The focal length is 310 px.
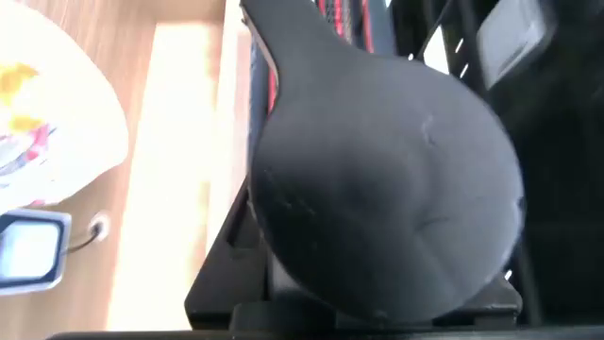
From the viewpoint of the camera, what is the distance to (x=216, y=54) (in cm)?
65.5

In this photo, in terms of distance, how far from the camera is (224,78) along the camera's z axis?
54.8cm

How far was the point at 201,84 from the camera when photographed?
2.051ft

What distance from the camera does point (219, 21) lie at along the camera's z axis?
0.689m

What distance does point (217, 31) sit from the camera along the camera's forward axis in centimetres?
67.7

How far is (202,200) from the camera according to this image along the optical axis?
1.742 feet

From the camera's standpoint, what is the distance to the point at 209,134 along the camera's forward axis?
1.907ft
